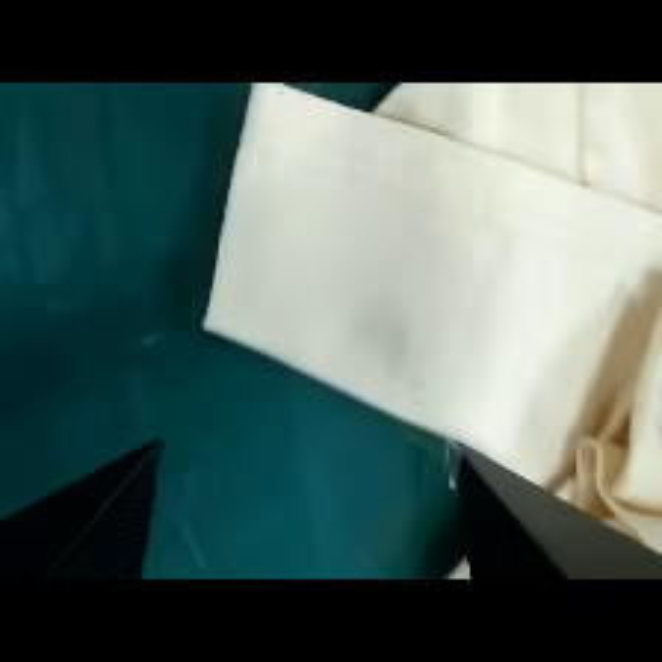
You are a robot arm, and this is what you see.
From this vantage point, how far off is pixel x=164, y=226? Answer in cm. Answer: about 21.3 cm
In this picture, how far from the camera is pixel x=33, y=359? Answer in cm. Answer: about 20.9 cm
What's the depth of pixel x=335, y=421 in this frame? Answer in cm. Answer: about 25.6 cm
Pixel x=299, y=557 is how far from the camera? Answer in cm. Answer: about 26.4 cm
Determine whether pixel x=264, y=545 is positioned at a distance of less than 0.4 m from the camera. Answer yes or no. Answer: yes
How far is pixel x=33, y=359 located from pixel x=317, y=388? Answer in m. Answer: about 0.094 m
